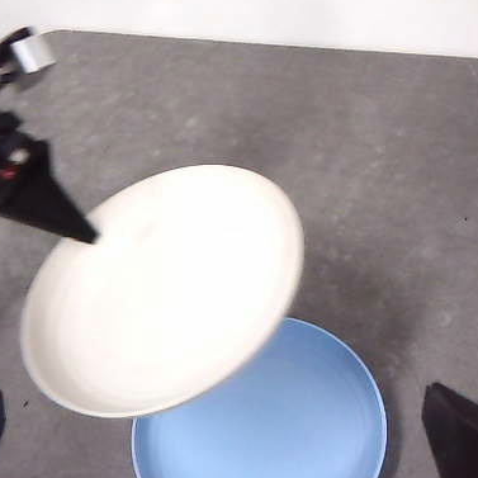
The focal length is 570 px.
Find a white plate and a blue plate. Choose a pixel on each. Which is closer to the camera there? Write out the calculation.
White plate: at (166, 293), depth ~ 38.1 cm
Blue plate: at (279, 459), depth ~ 44.6 cm
Depths: 38.1 < 44.6
Closer: white plate
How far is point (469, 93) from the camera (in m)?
0.692
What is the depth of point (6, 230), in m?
0.693
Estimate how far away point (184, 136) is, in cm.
74.9
